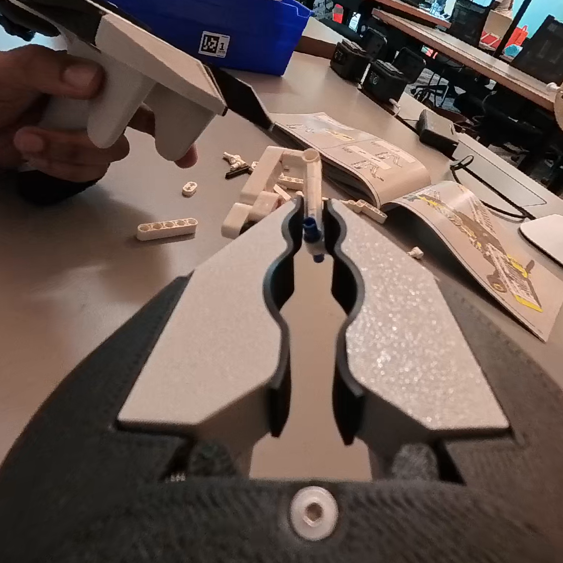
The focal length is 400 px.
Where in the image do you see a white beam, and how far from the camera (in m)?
[167, 226], 0.263 m

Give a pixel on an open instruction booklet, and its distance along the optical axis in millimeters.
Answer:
(448, 213), 369 millimeters

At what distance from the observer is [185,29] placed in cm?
47.8

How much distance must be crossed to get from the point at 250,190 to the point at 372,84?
652 millimetres

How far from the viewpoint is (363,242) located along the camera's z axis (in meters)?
0.106

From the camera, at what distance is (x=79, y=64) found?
187 millimetres

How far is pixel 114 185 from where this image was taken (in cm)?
29.0

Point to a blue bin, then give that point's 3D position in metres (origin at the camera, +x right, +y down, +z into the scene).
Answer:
[210, 17], at (-0.087, -0.334, 0.479)

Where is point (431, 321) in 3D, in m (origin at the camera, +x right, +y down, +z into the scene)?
(0.031, 0.008, 0.082)

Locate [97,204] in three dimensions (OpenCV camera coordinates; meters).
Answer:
(-0.119, -0.053, 0.271)

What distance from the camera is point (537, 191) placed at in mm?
599

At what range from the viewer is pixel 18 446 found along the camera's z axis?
0.068 meters

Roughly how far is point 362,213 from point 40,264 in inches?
10.18

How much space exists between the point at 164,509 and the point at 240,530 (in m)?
0.010

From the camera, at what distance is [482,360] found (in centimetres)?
7.4

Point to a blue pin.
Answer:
(311,229)

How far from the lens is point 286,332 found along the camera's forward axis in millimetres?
83
